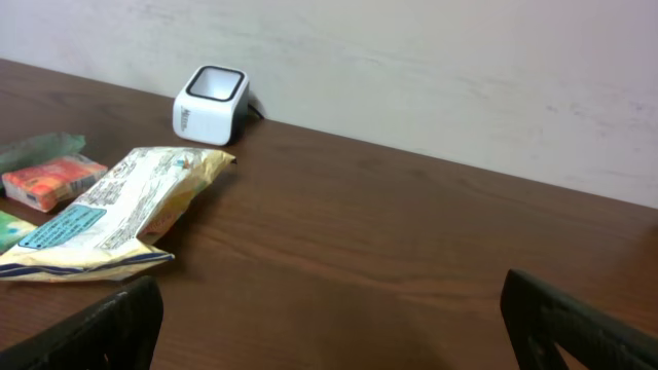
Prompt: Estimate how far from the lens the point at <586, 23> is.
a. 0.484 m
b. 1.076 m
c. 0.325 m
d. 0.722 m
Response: a

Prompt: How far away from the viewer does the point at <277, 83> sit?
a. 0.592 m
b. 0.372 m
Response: a

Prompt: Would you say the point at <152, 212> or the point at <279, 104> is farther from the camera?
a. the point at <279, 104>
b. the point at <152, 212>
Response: a

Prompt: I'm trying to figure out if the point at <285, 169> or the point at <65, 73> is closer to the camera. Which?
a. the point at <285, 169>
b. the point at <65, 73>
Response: a

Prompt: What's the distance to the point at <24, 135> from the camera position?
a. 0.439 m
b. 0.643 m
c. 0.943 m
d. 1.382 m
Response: a

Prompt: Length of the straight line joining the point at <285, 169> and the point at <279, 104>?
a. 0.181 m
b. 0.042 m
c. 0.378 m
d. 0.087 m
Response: a

